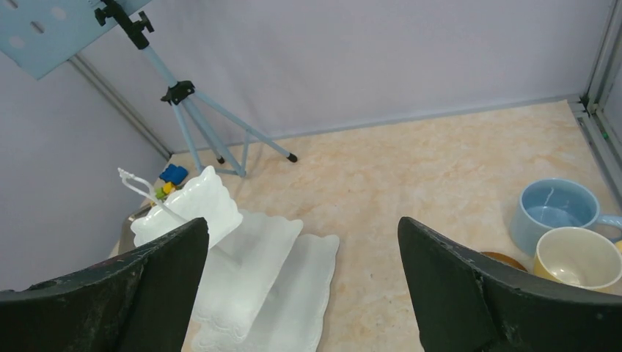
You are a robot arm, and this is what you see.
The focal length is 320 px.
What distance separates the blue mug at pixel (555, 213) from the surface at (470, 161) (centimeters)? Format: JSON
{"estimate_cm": 17.6}
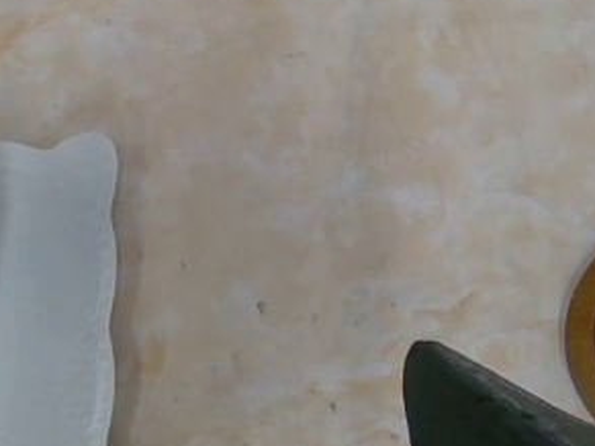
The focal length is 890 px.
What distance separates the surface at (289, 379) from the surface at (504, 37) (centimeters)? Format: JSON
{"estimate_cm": 19.0}
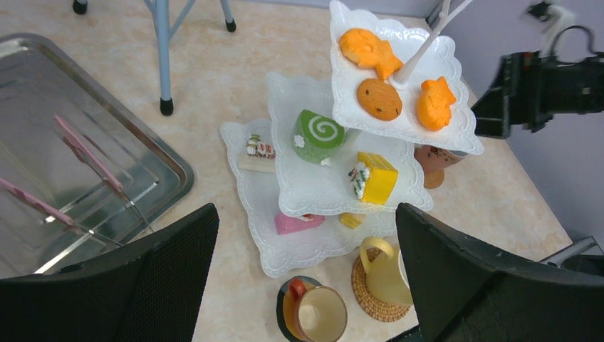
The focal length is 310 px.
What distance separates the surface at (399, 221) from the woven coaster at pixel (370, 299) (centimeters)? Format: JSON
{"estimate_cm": 34.7}
